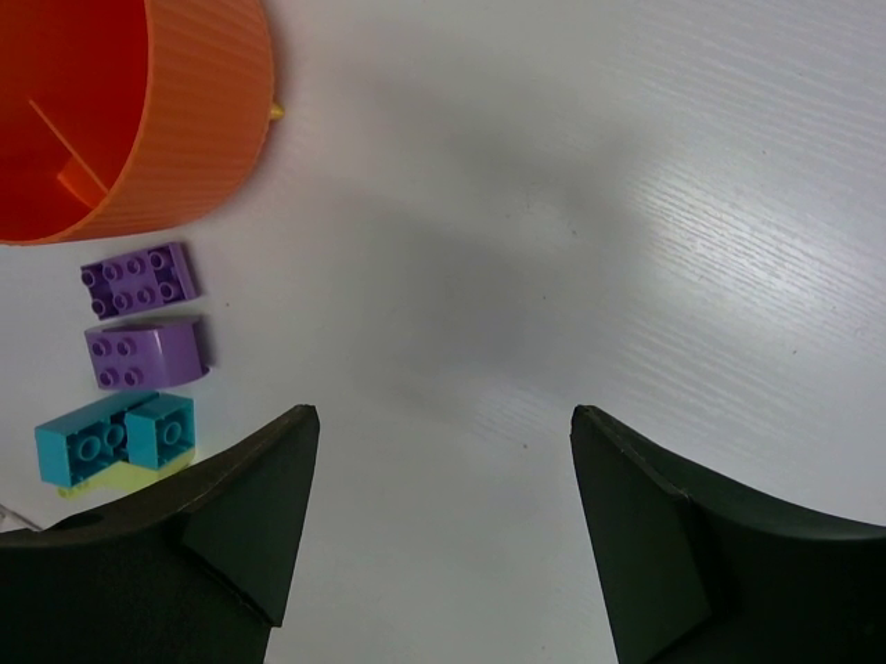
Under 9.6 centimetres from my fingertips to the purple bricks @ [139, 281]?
no

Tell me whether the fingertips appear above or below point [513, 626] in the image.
above

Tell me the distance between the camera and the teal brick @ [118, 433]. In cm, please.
approx. 30.1 centimetres

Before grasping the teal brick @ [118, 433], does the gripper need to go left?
yes

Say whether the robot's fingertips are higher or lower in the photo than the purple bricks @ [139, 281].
lower

